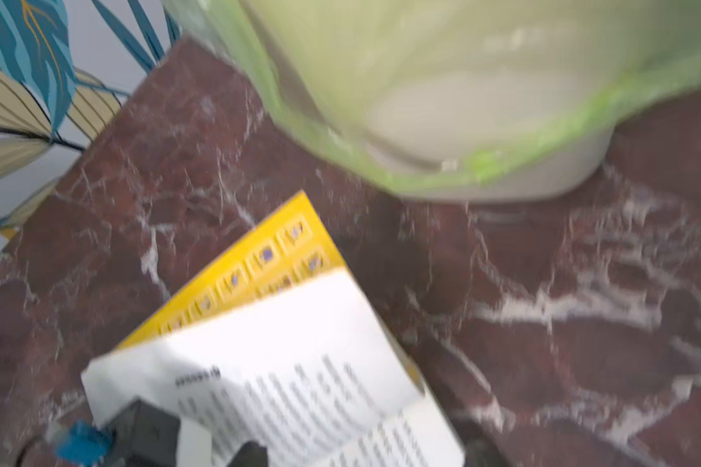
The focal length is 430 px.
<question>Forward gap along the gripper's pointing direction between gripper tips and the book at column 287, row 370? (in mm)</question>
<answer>103</answer>
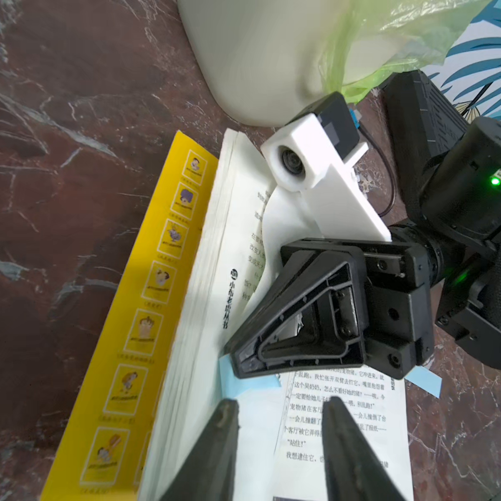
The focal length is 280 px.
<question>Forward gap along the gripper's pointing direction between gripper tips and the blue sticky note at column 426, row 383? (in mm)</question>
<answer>215</answer>
